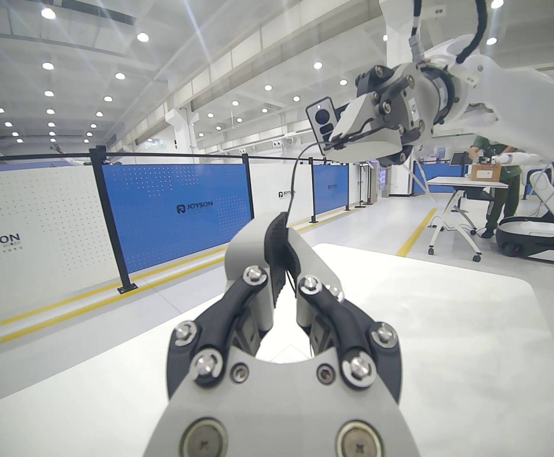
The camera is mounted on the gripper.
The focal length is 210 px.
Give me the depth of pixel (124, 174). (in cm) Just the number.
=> 160.6
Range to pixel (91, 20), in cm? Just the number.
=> 264.6
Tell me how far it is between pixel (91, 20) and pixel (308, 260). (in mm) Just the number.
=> 4903
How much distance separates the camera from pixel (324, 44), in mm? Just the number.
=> 3850
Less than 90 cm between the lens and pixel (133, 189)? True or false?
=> false
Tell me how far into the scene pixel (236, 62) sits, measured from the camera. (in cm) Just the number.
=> 397.6
